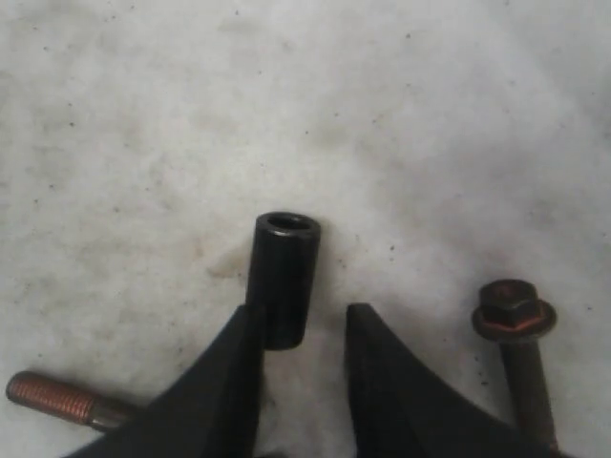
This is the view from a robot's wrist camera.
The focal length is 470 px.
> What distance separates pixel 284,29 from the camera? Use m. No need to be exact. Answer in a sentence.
Pixel 284,29 has a depth from the camera of 0.12 m.
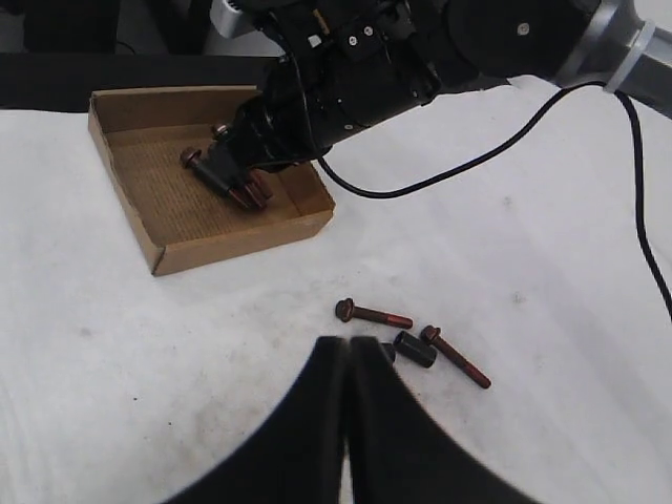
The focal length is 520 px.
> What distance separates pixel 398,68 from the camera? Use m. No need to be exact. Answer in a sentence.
Pixel 398,68 has a depth from the camera of 0.32 m.
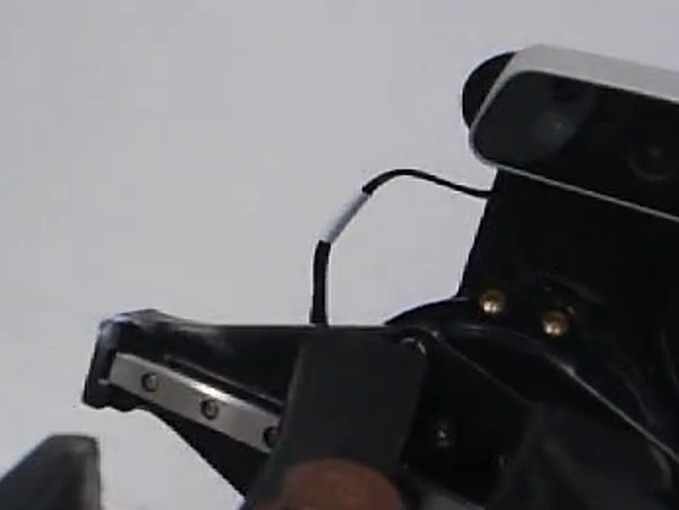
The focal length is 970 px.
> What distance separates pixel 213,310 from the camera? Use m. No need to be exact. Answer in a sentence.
Pixel 213,310 has a depth from the camera of 0.67 m.
